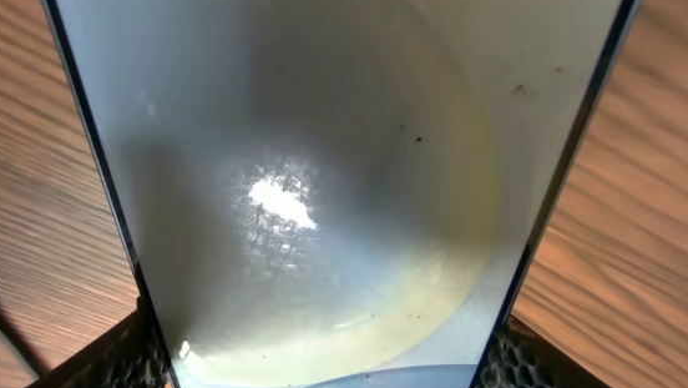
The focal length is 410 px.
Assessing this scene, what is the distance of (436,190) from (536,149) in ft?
0.057

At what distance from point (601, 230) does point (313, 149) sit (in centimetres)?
12.4

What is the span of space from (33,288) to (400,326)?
0.147 m

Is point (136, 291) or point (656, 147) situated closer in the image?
point (656, 147)

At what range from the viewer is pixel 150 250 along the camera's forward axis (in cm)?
7.5

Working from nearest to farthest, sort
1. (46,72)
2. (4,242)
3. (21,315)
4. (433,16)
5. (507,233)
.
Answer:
(433,16)
(507,233)
(46,72)
(4,242)
(21,315)

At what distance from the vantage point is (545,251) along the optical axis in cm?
14.8

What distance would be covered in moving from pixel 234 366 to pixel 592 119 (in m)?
0.118

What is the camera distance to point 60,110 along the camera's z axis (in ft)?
0.366

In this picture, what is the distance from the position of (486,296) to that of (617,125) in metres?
0.075

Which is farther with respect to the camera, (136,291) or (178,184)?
(136,291)

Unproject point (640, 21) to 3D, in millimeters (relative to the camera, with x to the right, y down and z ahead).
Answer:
(75, -44, 104)

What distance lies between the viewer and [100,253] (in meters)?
0.142

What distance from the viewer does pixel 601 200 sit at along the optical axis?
13.6 centimetres

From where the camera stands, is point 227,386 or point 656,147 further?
point 656,147

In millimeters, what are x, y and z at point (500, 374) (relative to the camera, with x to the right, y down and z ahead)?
(34, 39, 89)

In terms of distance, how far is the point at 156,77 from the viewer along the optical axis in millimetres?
59

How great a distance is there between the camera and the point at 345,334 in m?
0.086

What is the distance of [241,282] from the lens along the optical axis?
0.257 feet

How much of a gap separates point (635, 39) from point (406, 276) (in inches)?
3.51

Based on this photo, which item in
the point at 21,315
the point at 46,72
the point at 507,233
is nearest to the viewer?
the point at 507,233

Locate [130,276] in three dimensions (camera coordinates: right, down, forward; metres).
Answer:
(-0.080, 0.031, 0.149)

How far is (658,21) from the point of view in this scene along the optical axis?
0.342 ft
